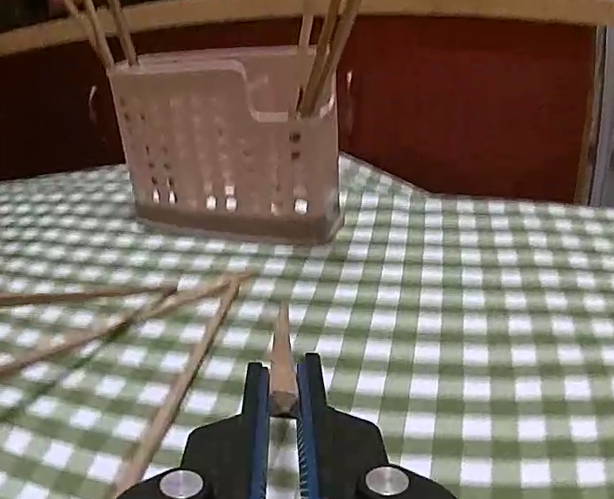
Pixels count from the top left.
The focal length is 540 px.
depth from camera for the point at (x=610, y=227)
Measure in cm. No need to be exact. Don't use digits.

Forty-two centimetres

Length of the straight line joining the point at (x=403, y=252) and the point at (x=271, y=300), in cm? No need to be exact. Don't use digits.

Eleven centimetres

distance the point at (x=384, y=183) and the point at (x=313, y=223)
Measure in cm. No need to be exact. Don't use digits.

Twenty-six centimetres

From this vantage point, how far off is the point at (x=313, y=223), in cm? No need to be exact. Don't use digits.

Forty-one centimetres

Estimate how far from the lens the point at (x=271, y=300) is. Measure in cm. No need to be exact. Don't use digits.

Thirty-six centimetres

